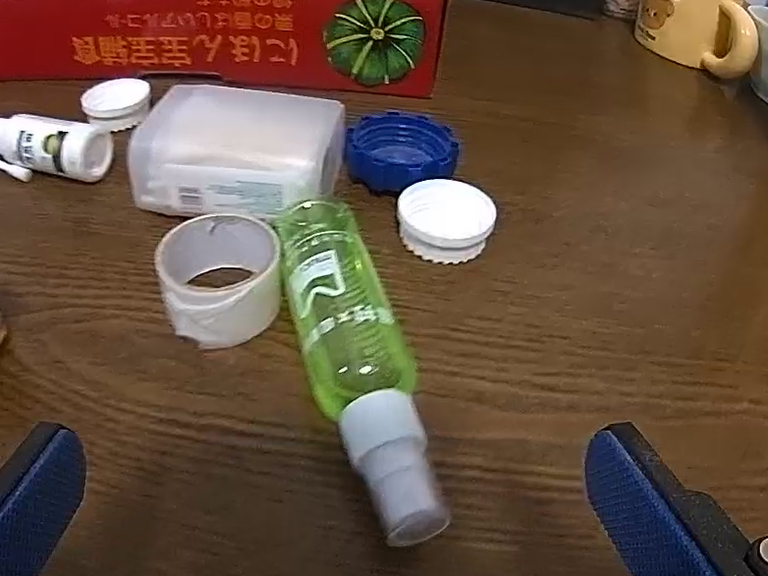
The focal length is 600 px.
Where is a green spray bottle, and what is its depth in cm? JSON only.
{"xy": [358, 364], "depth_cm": 17.1}
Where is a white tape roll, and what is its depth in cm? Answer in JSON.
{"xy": [211, 316], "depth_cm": 19.9}
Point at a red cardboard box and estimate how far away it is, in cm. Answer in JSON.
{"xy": [337, 5], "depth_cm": 32.2}
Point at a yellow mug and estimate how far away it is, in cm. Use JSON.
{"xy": [686, 5], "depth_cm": 41.3}
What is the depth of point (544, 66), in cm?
41.2
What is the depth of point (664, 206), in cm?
28.2
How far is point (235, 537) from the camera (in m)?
0.156
